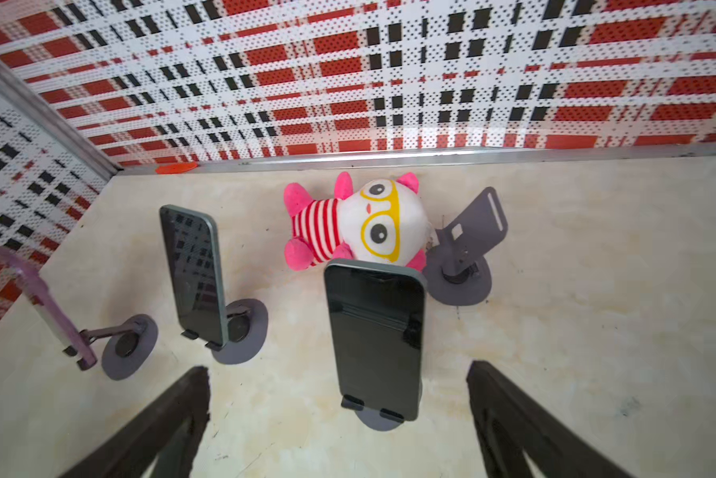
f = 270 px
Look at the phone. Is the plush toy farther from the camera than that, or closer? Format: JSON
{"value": "farther"}
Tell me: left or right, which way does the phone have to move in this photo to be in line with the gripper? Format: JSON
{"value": "left"}
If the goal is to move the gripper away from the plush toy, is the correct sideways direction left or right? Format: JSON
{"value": "left"}
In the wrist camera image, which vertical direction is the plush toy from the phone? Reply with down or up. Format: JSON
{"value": "up"}
